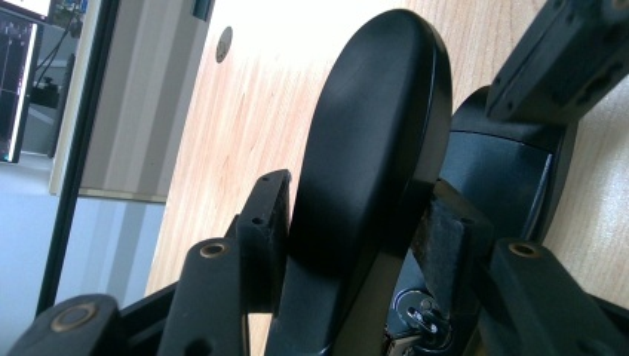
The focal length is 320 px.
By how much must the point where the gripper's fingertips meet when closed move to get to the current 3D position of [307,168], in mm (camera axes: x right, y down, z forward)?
(-11, -10, -31)

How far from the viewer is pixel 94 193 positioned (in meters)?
1.268

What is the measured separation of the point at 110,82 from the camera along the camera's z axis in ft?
4.150

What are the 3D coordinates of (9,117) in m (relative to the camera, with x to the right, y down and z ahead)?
(-1.339, -0.261, 1.402)

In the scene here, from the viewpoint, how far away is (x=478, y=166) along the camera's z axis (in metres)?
0.136

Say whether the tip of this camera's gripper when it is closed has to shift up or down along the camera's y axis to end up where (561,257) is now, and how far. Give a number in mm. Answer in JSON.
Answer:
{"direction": "down", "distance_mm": 23}

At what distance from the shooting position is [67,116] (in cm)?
121.8

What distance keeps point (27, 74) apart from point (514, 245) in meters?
1.947

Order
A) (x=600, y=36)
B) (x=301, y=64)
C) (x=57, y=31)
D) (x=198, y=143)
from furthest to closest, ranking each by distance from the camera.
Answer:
(x=57, y=31), (x=198, y=143), (x=301, y=64), (x=600, y=36)

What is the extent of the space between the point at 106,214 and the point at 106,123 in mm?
361

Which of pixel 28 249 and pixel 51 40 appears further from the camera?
pixel 51 40

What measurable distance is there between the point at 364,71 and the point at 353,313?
5.6 centimetres

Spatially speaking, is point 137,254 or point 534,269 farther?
point 137,254

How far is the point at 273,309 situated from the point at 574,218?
11.8 cm

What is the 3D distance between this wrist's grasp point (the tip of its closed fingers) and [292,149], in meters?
0.162

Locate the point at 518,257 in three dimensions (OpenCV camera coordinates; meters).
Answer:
(0.037, 0.015, 0.059)

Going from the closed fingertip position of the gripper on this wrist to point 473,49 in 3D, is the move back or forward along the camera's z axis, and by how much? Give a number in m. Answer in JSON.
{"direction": "forward", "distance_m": 0.048}

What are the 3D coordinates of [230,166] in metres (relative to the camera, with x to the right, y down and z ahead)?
(-0.093, -0.012, 0.355)

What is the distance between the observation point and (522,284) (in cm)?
5.3

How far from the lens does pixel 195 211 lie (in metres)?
0.417

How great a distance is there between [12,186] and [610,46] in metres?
1.609

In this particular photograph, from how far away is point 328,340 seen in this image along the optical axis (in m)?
0.073

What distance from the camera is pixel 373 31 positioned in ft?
0.244

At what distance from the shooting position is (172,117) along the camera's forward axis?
4.760ft

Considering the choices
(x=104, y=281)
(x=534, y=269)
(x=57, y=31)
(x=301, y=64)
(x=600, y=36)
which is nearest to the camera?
(x=534, y=269)

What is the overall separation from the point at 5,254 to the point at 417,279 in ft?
4.944
